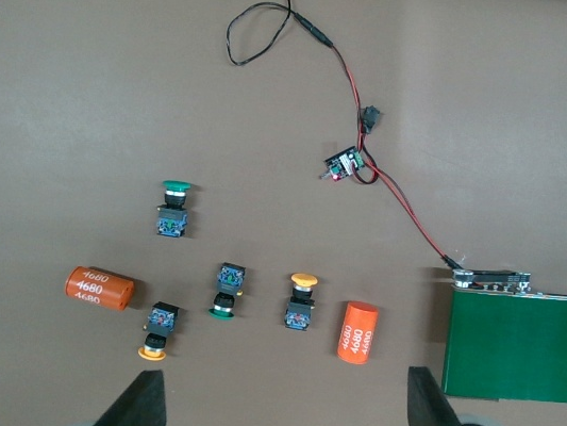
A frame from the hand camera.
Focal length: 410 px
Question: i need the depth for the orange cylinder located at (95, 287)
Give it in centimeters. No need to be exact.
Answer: The orange cylinder located at (95, 287) sits about 58 centimeters away.

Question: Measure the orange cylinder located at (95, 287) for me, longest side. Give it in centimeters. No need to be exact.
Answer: Roughly 9 centimeters at its longest.

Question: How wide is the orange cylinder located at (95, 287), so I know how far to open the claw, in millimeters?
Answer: Maybe 43 millimeters.

